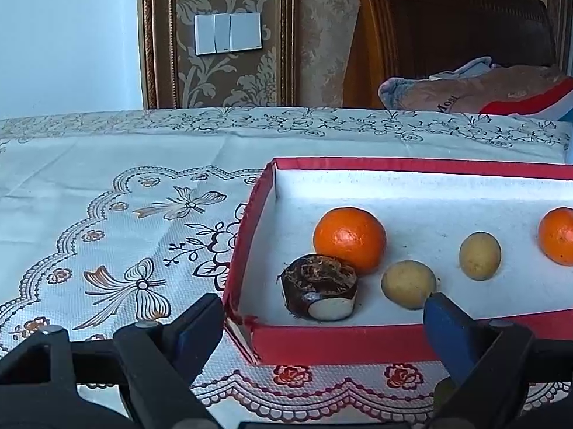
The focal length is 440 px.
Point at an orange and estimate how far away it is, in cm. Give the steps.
Pixel: (350, 233)
Opposite edges: (319, 220), (382, 253)
Size in pixels = sqrt((382 - 319)**2 + (253 - 220)**2) = 71 px
Real size ~ 4.1 cm
Depth = focal length * real size / size in pixels = 440 * 4.1 / 71 = 25.4 cm
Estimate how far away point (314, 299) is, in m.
0.215
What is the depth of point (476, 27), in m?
1.600
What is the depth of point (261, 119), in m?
0.585
